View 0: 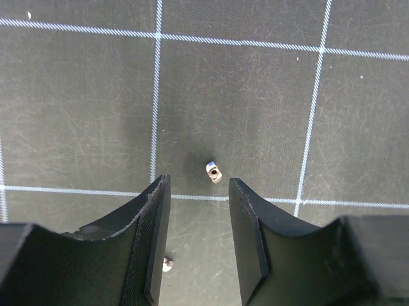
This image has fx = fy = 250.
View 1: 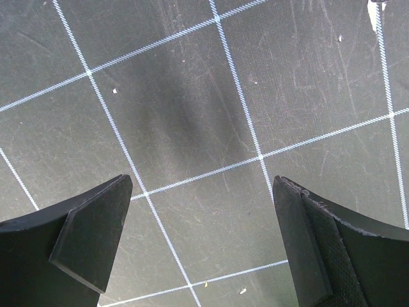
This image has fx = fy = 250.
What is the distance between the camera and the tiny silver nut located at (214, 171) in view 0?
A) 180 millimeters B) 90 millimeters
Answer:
A
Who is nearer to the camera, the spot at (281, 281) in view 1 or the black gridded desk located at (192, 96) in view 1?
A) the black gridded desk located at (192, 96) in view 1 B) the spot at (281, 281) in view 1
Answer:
A
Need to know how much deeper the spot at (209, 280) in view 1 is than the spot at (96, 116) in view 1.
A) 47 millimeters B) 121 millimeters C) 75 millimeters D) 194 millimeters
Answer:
A
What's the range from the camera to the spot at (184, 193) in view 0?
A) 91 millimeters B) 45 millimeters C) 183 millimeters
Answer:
C
